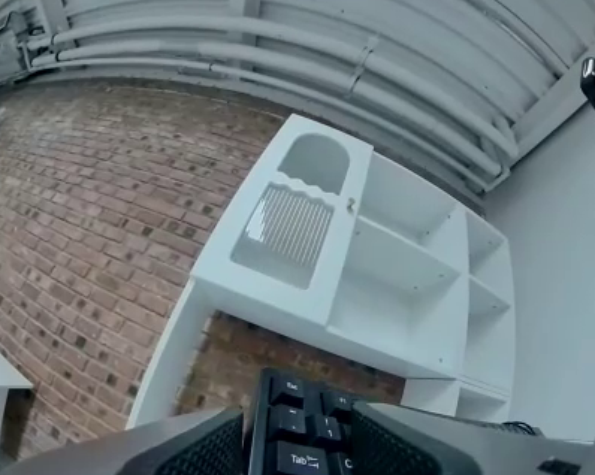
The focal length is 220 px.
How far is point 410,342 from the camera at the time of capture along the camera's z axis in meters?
0.679

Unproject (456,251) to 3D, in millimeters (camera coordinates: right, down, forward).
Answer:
(546, 26, 690)

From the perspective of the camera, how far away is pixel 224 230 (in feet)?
1.604

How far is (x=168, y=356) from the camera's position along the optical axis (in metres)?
0.375

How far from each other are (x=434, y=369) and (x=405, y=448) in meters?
0.544

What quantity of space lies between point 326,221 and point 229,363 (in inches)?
20.48

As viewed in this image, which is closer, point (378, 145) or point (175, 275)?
point (175, 275)

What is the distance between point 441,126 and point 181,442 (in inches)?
59.82

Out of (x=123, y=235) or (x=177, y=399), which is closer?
(x=177, y=399)

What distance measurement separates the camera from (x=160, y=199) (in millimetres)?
868

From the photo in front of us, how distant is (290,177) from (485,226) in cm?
79.2

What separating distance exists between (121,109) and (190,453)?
1.751 meters

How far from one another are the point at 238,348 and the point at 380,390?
1.751ft

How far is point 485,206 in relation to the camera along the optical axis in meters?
1.391

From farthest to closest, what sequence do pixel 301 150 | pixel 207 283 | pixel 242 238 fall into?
pixel 301 150
pixel 242 238
pixel 207 283

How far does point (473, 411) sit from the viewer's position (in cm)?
51.0

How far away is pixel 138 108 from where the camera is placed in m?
1.169

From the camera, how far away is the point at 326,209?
589 mm

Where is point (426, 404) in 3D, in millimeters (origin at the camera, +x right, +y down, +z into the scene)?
(381, 455, 475)

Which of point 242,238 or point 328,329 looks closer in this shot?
point 328,329

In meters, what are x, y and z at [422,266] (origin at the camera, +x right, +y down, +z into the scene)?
(0.396, 0.079, 0.662)

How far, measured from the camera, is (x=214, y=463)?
0.060 m

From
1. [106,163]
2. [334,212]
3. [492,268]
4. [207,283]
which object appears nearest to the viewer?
[207,283]
